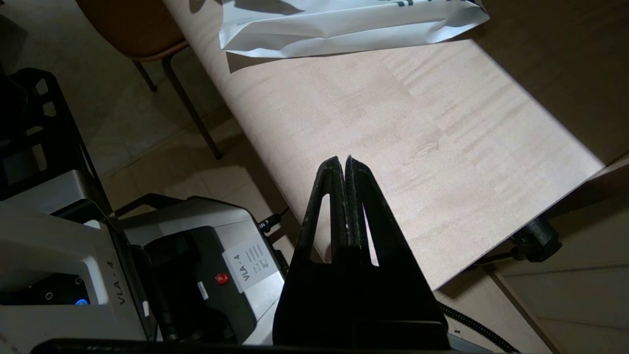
Which is at a greater distance from the camera, the surface at 389,119 or the surface at 195,84?
A. the surface at 195,84 B. the surface at 389,119
A
i need the depth for the bag at 344,24
A. 16 centimeters B. 27 centimeters
B
Distance, the surface at 584,42 to the bag at 344,24?
A. 21 centimeters B. 7 centimeters C. 15 centimeters D. 10 centimeters
A
Straight-line distance, the surface at 559,296 to the surface at 389,119?
A. 75 centimeters B. 160 centimeters
A
